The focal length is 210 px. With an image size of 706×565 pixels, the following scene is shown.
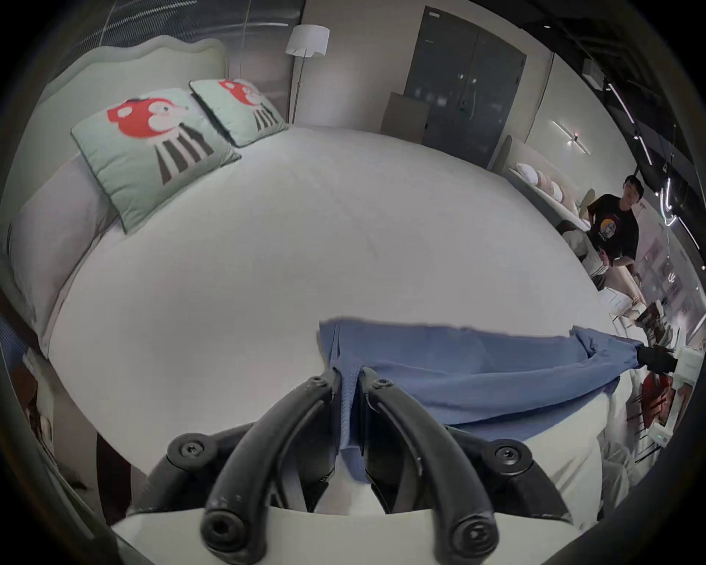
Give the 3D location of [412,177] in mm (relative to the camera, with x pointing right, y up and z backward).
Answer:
(180, 317, -568)

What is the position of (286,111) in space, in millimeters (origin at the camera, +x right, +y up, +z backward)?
(-762, 1948, -1786)

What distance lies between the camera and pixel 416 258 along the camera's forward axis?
0.313 metres

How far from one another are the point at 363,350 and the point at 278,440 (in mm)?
141

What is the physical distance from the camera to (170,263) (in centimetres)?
23.0

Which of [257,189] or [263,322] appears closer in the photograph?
[263,322]

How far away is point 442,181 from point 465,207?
6.50 inches

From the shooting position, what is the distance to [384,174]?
0.535 meters

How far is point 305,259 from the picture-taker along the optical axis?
275mm

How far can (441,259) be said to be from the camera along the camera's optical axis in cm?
32.4

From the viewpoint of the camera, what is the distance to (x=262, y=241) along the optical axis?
0.937 feet

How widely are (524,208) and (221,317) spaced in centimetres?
113.7

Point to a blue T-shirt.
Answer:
[477,383]

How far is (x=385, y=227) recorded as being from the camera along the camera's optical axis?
35.5 cm

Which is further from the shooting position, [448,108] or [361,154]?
[448,108]

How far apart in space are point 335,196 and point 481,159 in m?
3.075

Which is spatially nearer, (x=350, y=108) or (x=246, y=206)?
(x=246, y=206)

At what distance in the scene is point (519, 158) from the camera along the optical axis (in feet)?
6.275
